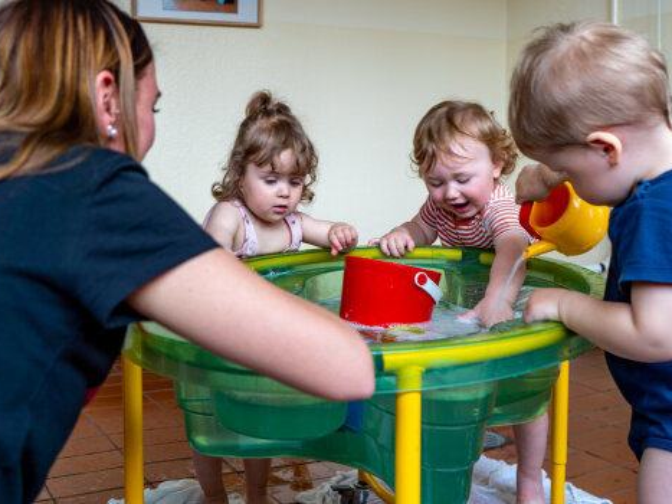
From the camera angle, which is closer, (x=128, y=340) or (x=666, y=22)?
(x=128, y=340)

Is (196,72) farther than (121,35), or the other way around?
(196,72)

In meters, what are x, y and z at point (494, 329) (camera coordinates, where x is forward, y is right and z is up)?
(1.22, 0.24, -0.12)

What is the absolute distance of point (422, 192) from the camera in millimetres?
4147

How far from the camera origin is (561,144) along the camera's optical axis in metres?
1.06

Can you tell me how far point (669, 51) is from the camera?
10.8 ft

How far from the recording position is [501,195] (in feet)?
5.73

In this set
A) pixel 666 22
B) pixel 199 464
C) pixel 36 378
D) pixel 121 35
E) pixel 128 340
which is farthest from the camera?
pixel 666 22

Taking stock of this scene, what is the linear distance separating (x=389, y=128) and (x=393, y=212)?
0.43 meters

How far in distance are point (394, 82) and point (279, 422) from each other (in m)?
3.18

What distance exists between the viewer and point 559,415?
5.74ft

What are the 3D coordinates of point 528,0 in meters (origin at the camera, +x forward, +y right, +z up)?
(4.06, 0.98, 1.28)

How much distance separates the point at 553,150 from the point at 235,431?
0.58 metres

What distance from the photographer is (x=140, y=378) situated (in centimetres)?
121

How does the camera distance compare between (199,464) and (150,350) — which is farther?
(199,464)

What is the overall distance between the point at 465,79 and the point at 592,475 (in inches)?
99.1

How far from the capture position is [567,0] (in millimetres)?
3789

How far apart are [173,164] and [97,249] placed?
295 cm

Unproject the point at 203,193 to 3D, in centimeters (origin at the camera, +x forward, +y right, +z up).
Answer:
(359, -62, 27)

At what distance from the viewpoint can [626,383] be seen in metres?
1.14

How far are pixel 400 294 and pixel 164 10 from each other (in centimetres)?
259

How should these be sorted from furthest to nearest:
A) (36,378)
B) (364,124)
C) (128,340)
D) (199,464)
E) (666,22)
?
(364,124) → (666,22) → (199,464) → (128,340) → (36,378)

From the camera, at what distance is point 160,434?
245 cm
